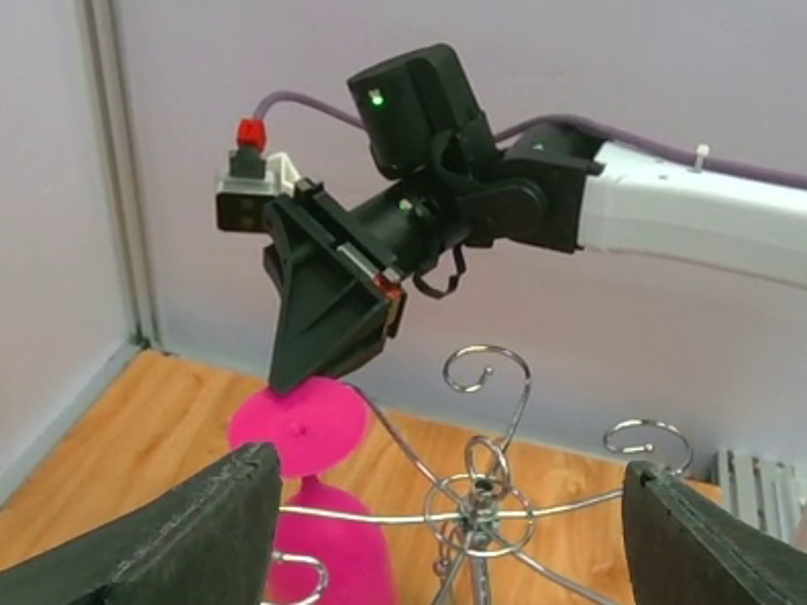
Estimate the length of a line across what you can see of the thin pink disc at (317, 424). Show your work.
Physical size ≈ 7.3 cm
Opposite edges: (232, 445), (367, 413)
Size in pixels = √((367 - 232)² + (445 - 413)²) = 139 px
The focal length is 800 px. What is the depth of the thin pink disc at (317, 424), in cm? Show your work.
Distance = focal length · physical size / size in pixels = 800 · 7.3 / 139 = 42.0 cm
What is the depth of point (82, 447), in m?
0.84
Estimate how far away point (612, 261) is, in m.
0.83
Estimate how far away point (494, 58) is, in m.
0.73
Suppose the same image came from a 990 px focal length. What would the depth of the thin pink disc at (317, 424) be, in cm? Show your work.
Distance = focal length · physical size / size in pixels = 990 · 7.3 / 139 = 52.0 cm
